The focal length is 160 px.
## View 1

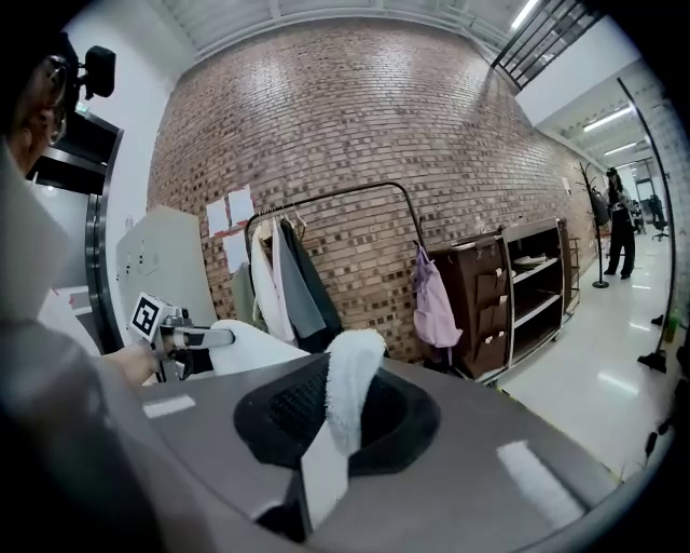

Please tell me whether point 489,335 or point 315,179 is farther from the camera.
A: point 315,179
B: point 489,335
A
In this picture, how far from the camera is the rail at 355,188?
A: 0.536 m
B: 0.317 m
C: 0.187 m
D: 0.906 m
D
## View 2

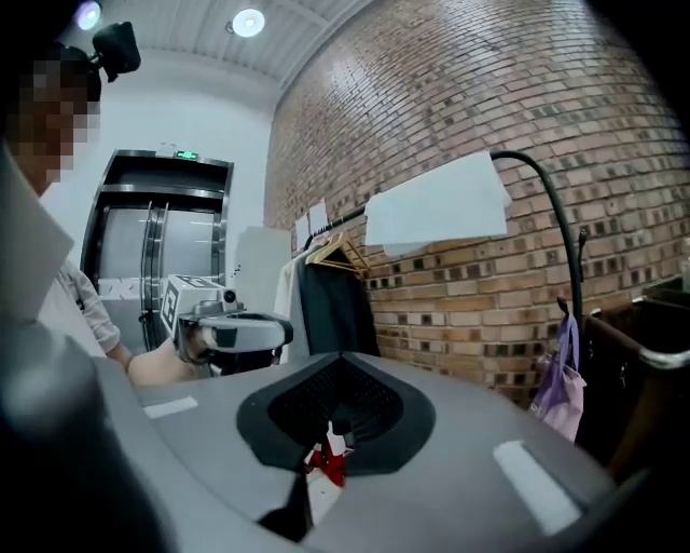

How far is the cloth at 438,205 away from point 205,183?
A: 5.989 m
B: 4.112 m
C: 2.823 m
C
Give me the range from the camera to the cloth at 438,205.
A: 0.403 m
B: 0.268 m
A
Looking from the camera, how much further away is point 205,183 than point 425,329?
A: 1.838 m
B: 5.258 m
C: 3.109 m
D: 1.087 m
D
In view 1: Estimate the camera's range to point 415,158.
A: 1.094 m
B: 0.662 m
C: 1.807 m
A
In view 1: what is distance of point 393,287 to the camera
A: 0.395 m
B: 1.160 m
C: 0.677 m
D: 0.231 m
B
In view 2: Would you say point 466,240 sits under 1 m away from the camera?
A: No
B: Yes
B
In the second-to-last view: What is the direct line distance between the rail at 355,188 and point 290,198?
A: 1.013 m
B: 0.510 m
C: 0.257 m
B
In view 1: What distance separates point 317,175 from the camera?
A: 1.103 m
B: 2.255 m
A
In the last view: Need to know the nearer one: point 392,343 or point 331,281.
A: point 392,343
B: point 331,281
B
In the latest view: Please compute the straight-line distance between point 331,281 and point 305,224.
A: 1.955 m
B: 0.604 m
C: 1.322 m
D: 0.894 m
D
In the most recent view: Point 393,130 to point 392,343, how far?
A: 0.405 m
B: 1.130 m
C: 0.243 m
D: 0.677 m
B
